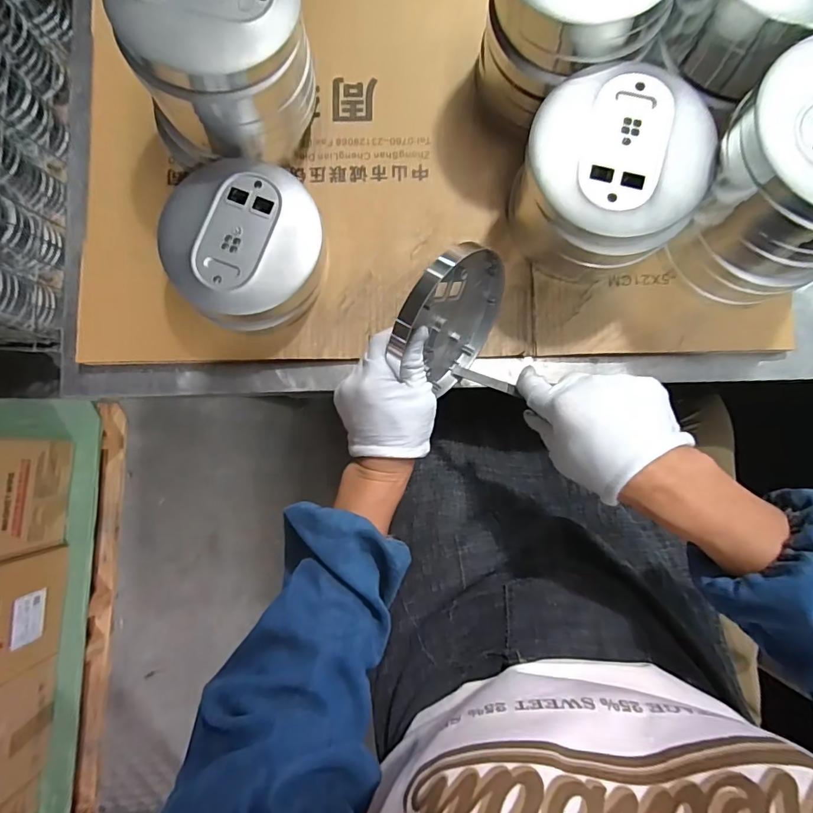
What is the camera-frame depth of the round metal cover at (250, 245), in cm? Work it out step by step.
Edges: (239, 159), (239, 331)
Physical size parallel to the image plane ≈ 15.3 cm
Size in the image = 331 − 159 = 172 px
Focal length ≈ 470 px
Depth = focal length × physical size ÷ size in the image = 470 × 15.3 ÷ 172 = 41.8 cm
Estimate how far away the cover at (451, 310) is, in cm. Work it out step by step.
Edges: (450, 249), (449, 390)
Physical size parallel to the image plane ≈ 11.8 cm
Size in the image = √((450 − 449)² + (390 − 249)²) = 141 px
Depth = focal length × physical size ÷ size in the image = 470 × 11.8 ÷ 141 = 39.3 cm
